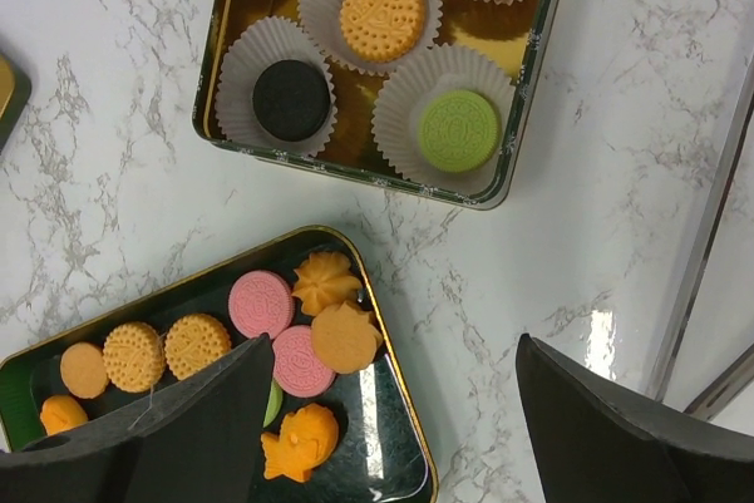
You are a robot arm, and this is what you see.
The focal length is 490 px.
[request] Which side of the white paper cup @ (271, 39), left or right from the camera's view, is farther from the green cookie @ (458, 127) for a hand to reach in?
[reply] Left.
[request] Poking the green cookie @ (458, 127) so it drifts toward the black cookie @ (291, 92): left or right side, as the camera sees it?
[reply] Right.
